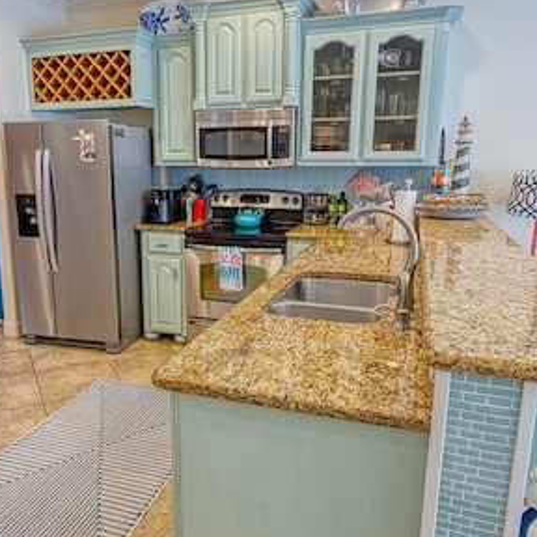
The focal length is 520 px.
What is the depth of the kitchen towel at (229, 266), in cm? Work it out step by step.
Opposite edges: (229, 246), (230, 291)
Real size ≈ 31.5 cm
Size in the image = √((230 - 229)² + (291 - 246)²) = 45 px
Distance from the camera = focal length · real size / size in the image = 520 · 31.5 / 45 = 364.0 cm
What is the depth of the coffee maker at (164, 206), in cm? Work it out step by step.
Opposite edges: (144, 206), (184, 206)
Real size ≈ 31.5 cm
Size in the image = 184 - 144 = 40 px
Distance from the camera = focal length · real size / size in the image = 520 · 31.5 / 40 = 409.5 cm
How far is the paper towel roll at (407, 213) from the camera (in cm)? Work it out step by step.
Opposite edges: (406, 189), (401, 243)
Real size ≈ 28.0 cm
Size in the image = √((406 - 401)² + (243 - 189)²) = 54 px
Distance from the camera = focal length · real size / size in the image = 520 · 28.0 / 54 = 269.6 cm
